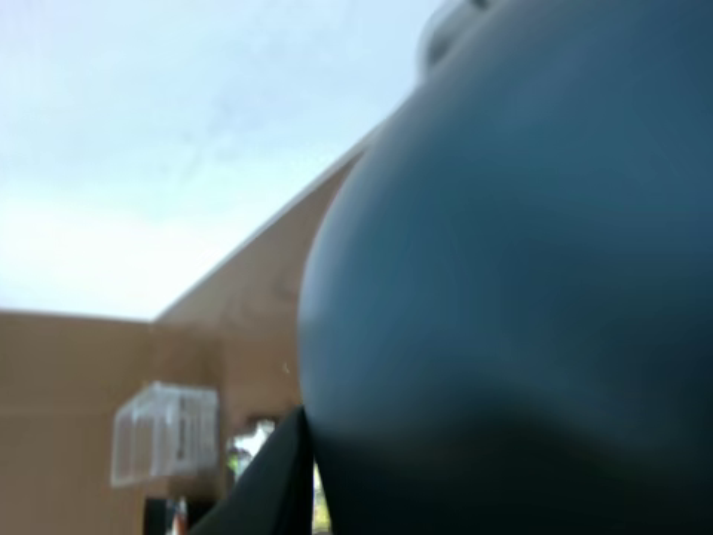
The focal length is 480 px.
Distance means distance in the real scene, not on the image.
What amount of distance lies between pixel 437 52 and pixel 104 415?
1.143 meters

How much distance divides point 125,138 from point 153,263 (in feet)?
1.282

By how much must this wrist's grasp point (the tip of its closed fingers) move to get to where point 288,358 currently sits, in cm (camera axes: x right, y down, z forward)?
(-7.7, 7.5, 48.3)

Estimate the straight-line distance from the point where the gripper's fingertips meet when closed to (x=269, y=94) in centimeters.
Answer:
37.7

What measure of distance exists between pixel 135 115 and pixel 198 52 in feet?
0.353

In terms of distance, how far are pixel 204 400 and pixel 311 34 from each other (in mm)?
572

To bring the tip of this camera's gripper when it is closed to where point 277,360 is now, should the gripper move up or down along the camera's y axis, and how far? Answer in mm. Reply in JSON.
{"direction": "down", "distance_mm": 82}

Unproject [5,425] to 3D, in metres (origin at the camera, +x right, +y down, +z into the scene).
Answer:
(-0.744, 0.335, 0.979)

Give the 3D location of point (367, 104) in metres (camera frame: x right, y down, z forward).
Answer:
(0.010, -0.147, 0.436)

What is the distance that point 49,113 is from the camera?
16.78 inches

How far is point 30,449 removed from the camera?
0.994 metres

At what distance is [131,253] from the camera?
2.518 ft

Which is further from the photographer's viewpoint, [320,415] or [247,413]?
[247,413]

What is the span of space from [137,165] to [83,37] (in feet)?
0.605

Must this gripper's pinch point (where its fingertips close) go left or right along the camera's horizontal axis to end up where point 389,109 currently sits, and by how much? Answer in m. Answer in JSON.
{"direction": "right", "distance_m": 0.035}

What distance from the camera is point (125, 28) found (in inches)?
13.37

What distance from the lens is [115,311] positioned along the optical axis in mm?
1106

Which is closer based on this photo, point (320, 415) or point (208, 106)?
point (320, 415)

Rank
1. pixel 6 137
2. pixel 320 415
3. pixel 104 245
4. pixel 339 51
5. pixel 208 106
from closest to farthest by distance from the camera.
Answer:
pixel 320 415, pixel 339 51, pixel 208 106, pixel 6 137, pixel 104 245

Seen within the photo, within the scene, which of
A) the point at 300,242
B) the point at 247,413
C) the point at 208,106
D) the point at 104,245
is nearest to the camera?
the point at 208,106

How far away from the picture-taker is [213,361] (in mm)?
793

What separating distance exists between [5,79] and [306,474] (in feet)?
1.509

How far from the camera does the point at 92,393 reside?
109.8 centimetres

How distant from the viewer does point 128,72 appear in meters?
0.381

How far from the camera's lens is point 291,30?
1.151 ft

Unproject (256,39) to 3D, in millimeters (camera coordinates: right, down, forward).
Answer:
(-75, -171, 356)

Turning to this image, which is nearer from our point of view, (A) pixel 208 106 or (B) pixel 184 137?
(A) pixel 208 106
